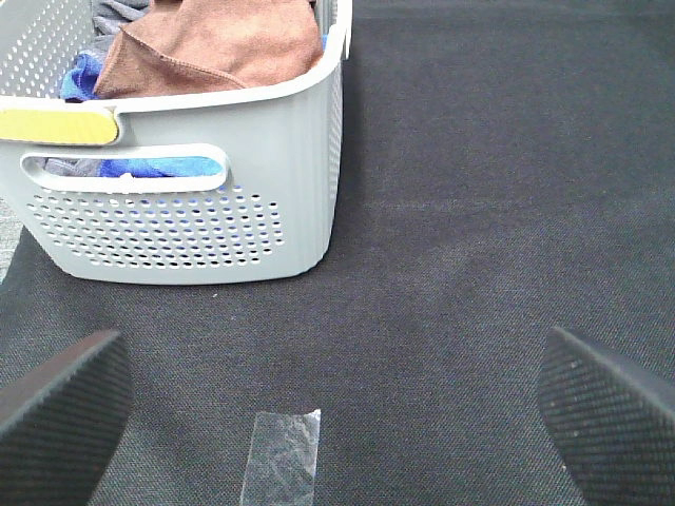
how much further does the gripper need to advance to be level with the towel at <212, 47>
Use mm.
421 millimeters from the fingertips.
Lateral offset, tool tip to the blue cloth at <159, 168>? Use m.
Maybe 0.14 meters left.
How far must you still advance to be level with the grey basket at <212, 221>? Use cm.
Something like 23 centimeters.
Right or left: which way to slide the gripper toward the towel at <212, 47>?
Left.
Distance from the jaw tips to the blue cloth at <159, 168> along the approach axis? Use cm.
31 centimeters ahead.
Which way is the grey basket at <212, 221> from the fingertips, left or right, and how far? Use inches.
Best guess: 3 inches left.
